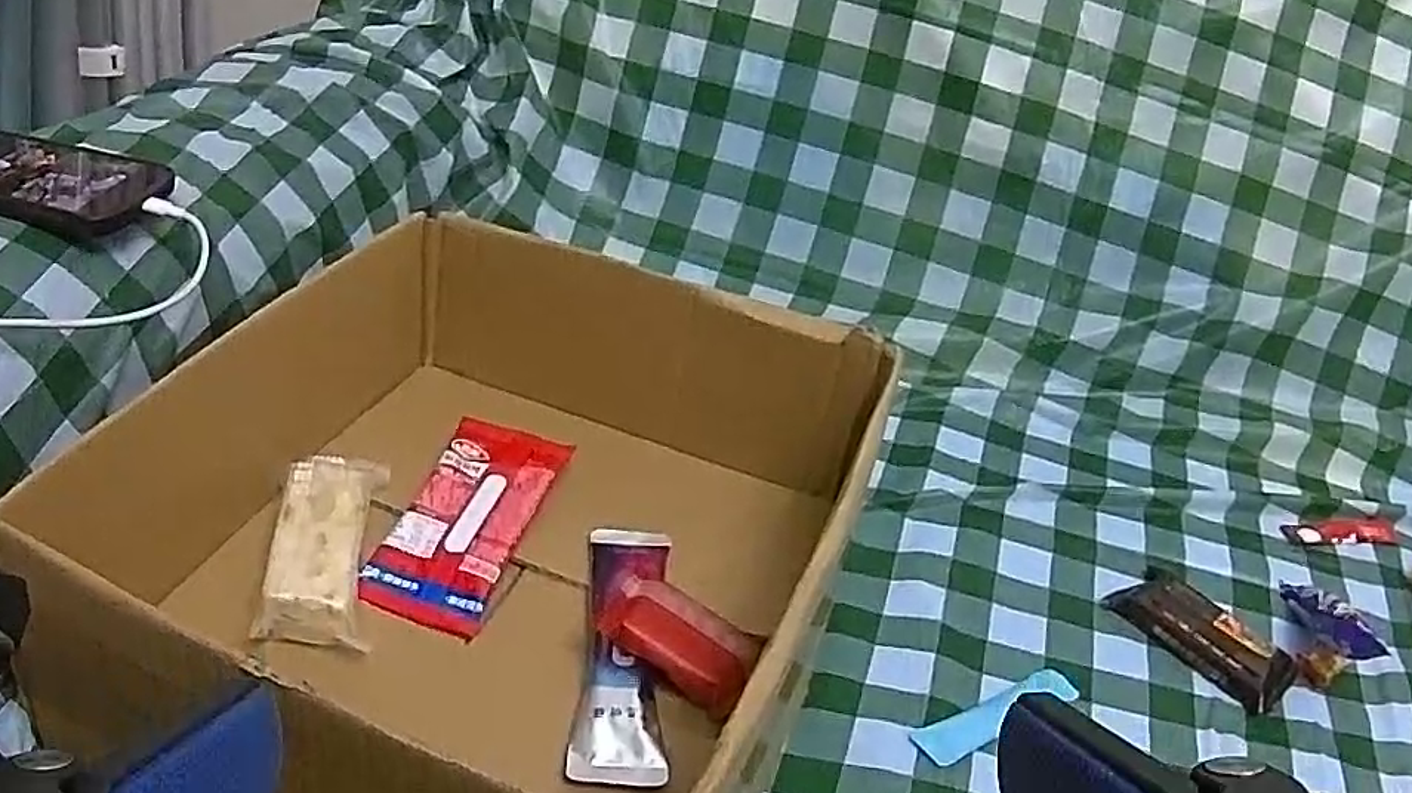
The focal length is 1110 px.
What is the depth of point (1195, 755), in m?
0.484
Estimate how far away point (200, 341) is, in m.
0.548
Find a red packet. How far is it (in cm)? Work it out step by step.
Pixel: (441, 562)
Opposite edges: (416, 497), (513, 548)
Span in pixels = √((513 − 416)² + (548 − 497)²) = 110 px
Actual span ≈ 5.4 cm
Depth = focal length × actual span ÷ span in pixels = 1110 × 5.4 ÷ 110 = 54.5 cm
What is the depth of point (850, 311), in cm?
80.2
